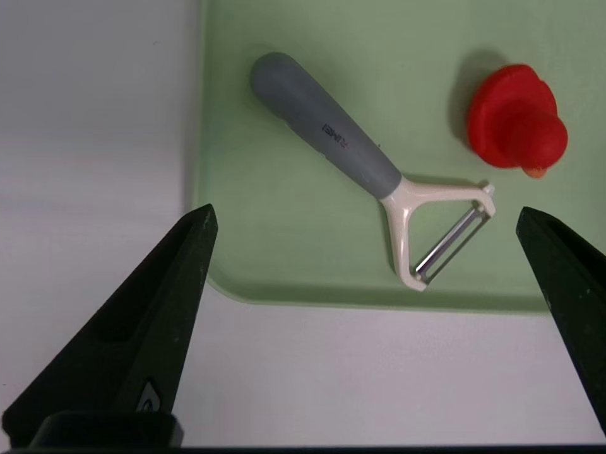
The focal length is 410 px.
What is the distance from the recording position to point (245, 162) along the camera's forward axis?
20.1cm

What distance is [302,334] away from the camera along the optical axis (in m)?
0.235

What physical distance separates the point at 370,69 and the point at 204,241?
5.03 inches

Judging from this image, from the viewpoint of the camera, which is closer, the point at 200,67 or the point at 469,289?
the point at 200,67

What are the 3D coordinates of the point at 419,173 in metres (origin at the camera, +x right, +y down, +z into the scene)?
(0.062, -0.028, 0.211)

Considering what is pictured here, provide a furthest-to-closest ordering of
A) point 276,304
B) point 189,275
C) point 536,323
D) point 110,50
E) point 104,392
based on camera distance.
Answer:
point 536,323 → point 276,304 → point 110,50 → point 189,275 → point 104,392

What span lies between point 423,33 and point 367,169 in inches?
2.83

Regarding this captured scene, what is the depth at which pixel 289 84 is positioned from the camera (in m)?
0.172

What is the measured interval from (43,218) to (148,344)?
159 millimetres

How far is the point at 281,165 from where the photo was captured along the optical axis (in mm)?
204

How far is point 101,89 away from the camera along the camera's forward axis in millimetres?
189

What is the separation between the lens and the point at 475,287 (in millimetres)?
234

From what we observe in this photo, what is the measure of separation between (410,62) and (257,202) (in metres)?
0.102

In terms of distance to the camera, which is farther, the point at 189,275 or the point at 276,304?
the point at 276,304

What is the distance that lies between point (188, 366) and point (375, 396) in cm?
11.6

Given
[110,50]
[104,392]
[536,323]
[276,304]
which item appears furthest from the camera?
[536,323]

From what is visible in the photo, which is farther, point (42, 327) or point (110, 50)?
point (42, 327)

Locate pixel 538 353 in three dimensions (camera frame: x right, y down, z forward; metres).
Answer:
(0.156, 0.084, 0.256)

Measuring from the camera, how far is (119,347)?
75 millimetres

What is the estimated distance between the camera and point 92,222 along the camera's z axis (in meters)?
0.206

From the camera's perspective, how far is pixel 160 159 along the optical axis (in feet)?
0.657

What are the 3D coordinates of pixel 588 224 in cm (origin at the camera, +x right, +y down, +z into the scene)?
(17.1, -0.2, 23.0)

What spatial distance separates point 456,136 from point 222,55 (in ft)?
0.400
